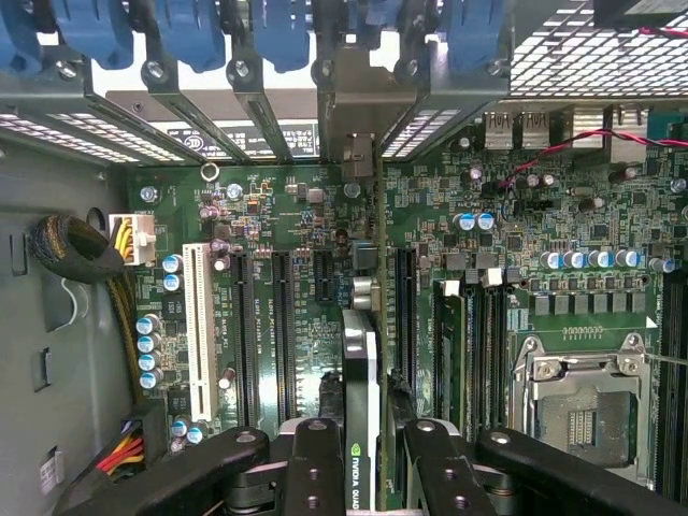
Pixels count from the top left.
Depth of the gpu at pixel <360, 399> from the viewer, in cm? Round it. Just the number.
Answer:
13
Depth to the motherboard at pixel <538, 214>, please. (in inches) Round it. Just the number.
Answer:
9
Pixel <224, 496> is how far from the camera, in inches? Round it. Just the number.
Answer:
4
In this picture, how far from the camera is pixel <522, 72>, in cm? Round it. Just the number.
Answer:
14
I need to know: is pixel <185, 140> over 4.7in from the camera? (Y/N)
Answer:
Y
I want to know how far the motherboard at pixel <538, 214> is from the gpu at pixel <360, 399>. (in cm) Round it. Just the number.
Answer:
14
